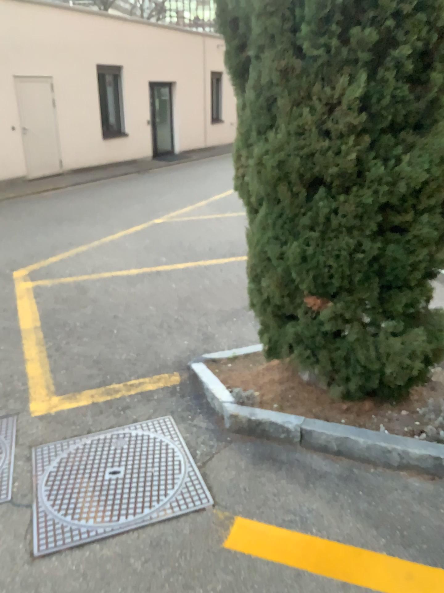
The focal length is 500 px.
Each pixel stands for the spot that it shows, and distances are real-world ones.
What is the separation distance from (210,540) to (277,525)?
25 cm

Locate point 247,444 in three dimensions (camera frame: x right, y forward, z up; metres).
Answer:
(0.12, 2.29, -0.71)

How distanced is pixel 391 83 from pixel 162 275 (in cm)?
324

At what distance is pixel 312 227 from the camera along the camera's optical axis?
1.97 metres

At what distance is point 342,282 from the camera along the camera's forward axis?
6.80 feet

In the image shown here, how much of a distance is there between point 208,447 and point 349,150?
142 cm

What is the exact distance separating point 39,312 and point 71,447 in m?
1.85

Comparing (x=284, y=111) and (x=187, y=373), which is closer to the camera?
(x=284, y=111)

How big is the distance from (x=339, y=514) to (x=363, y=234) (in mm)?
1069

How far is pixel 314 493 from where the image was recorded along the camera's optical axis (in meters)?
1.98

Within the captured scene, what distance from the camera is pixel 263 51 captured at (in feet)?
5.93

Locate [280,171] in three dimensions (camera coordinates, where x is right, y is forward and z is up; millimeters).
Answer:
(229, 1945, 462)

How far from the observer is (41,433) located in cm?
244

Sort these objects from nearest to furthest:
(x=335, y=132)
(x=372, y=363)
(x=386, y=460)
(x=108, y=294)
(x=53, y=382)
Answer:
(x=335, y=132) → (x=386, y=460) → (x=372, y=363) → (x=53, y=382) → (x=108, y=294)

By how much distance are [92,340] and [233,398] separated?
1.36 metres

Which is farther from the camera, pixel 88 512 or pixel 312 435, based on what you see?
pixel 312 435

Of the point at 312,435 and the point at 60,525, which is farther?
the point at 312,435

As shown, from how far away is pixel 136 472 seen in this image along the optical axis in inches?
84.8

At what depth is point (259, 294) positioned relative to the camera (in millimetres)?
2371

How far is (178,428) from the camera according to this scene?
245 cm

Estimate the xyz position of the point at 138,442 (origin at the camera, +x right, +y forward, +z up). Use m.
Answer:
(-0.39, 2.35, -0.72)

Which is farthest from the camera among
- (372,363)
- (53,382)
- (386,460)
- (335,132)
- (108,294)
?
(108,294)

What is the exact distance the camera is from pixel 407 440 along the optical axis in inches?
83.7
